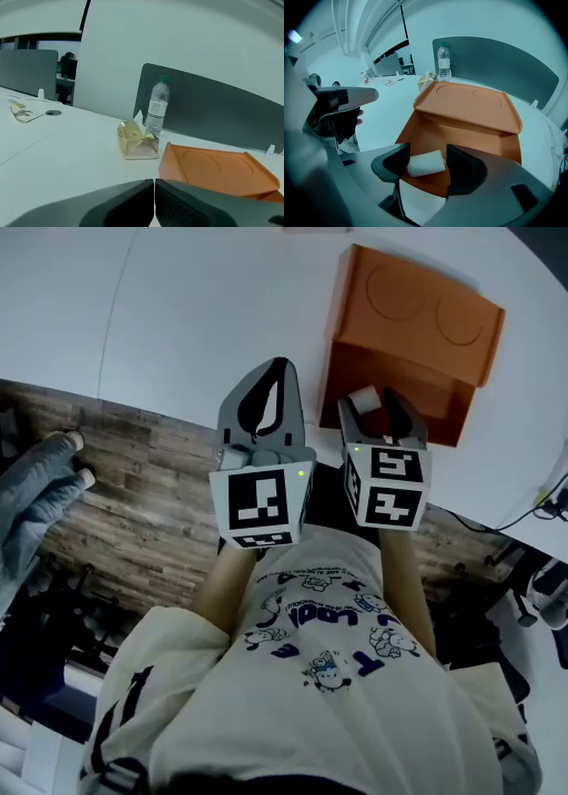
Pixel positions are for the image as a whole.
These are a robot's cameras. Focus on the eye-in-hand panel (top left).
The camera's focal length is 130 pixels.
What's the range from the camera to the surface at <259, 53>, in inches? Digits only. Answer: 23.6
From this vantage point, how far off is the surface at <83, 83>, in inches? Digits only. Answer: 34.3
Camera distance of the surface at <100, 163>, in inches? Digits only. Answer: 11.8
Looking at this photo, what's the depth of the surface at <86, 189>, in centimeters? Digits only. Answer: 22.2
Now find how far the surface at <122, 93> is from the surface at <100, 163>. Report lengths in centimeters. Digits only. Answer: 59.0
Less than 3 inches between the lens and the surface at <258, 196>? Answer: no
